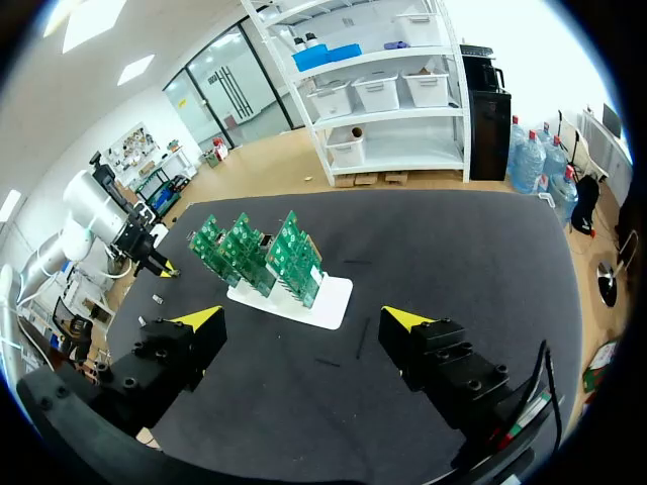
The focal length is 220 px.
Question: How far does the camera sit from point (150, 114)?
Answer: About 275.7 centimetres

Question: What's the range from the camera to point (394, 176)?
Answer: About 147.3 centimetres

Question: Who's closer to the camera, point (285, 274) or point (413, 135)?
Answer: Point (285, 274)

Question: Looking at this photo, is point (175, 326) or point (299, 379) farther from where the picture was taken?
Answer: Point (299, 379)

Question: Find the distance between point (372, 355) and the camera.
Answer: About 22.3 centimetres

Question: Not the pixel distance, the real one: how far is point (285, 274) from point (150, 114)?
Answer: About 466.3 centimetres

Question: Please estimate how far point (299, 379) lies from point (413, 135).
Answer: About 192.6 centimetres

